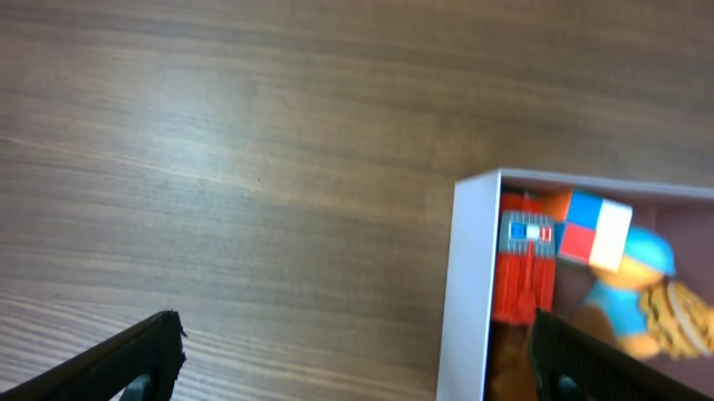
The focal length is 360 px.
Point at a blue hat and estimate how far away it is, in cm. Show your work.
Location: (648, 248)
Opposite edges: (627, 237), (673, 261)
Size in pixels = √((673 - 627)² + (261 - 237)²) = 52 px
Physical size ≈ 3.8 cm
Depth = focal length · physical size / size in pixels = 360 · 3.8 / 52 = 26.3 cm
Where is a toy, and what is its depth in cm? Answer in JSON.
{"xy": [594, 218], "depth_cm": 27.2}
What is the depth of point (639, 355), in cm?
27.5
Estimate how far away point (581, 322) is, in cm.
26.2
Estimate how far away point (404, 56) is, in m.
0.326
